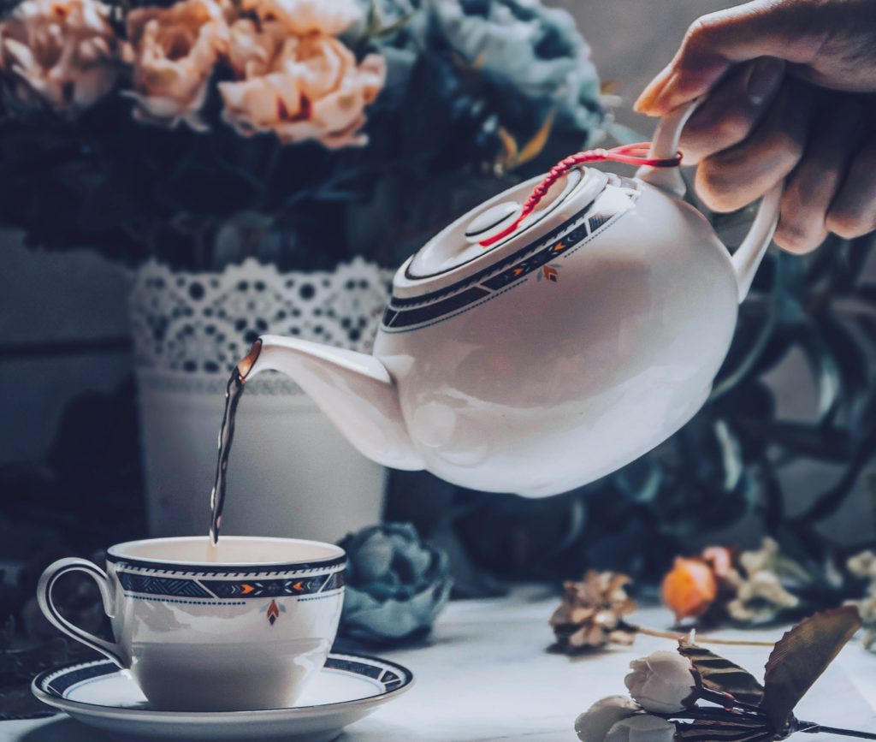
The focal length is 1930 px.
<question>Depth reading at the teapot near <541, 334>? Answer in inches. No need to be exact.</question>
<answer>27</answer>
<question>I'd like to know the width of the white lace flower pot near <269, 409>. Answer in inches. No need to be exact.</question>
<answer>5</answer>
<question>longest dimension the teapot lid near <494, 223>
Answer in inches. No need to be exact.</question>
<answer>3</answer>
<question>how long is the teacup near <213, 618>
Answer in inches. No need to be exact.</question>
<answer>4</answer>
